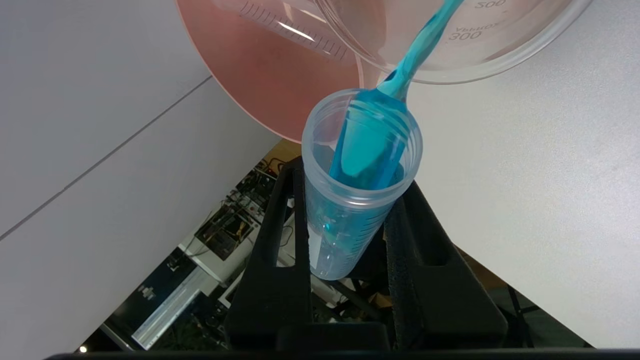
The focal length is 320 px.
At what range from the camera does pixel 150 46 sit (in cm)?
30.4

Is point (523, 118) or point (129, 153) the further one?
point (129, 153)

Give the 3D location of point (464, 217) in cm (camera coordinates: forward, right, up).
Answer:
(32.1, 14.7, -4.0)

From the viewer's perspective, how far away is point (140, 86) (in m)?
0.323

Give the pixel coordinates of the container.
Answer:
(499,58)

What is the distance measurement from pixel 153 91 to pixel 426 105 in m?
0.276

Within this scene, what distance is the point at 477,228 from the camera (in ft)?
1.049

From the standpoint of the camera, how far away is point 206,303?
2.797m

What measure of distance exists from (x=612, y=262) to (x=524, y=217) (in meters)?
0.066

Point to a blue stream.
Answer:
[420, 44]

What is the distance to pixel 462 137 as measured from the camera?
0.830 ft

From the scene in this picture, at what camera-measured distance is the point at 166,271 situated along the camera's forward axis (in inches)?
117.55

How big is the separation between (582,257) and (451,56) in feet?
0.846

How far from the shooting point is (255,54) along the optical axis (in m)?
0.261

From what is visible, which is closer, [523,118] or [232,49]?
[523,118]

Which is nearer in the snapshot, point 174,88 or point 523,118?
point 523,118

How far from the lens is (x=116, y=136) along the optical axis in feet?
1.097

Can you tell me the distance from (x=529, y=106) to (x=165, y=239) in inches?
22.87

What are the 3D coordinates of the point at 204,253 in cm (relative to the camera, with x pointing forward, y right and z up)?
(274.8, -95.6, -64.6)
